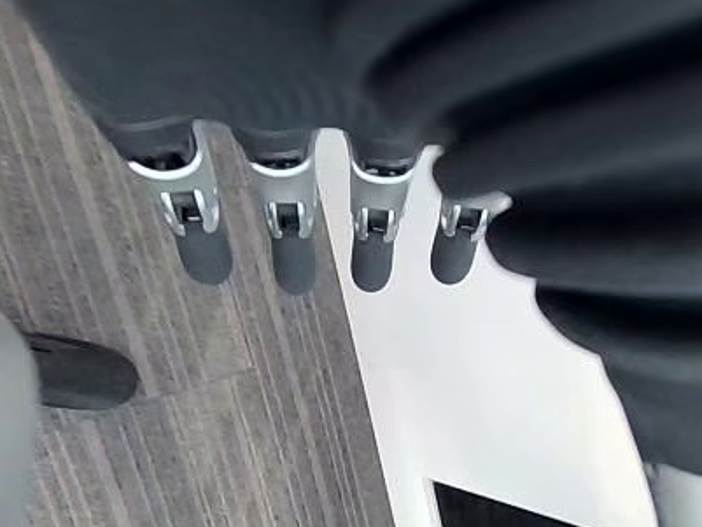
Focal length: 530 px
(1) Give me the range from the camera to the spot at (379, 485). Roughly is fine.
Solution: approximately 63 cm
(2) Measure how much further back the spot at (363, 344) is relative to the spot at (53, 209). Roughly is fine.
Solution: approximately 10 cm
(3) Distance to the spot at (165, 342) exceeds distance to the spot at (613, 363) by how much? Roughly is fine.
Solution: approximately 50 cm
(4) Find the depth of the spot at (55, 494). Roughly is fine.
Solution: approximately 53 cm
(5) What distance is the spot at (256, 62) from the camera at? Roughly is fine.
Solution: approximately 7 cm
(6) Please estimate how far the spot at (53, 209) lies from the spot at (613, 363). Roughly is fine.
Solution: approximately 56 cm
